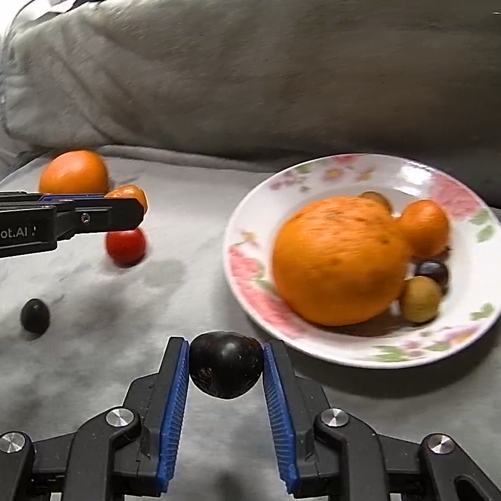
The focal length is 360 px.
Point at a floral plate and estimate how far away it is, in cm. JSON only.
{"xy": [479, 260], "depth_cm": 17.4}
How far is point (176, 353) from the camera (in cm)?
10.7
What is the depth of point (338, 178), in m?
0.255
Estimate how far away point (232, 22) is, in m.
0.229
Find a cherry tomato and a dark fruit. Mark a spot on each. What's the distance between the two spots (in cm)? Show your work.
Cherry tomato: at (124, 245), depth: about 25.3 cm
Dark fruit: at (227, 363), depth: about 10.8 cm
Gap across the image: about 8.4 cm
Depth gap = 25.3 - 10.8 = 14.5 cm
Distance = sqrt(gap across the image^2 + depth gap^2) = sqrt(8.4^2 + 14.5^2) = 16.8 cm
